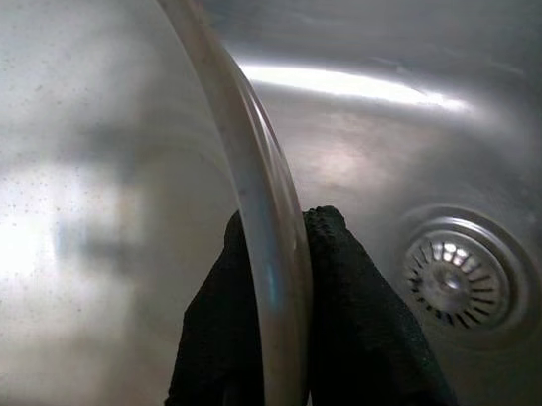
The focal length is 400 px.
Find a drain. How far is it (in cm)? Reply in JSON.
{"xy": [457, 280], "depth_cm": 29.1}
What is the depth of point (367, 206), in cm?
30.0
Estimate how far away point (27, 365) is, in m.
0.144
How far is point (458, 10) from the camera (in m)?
0.278
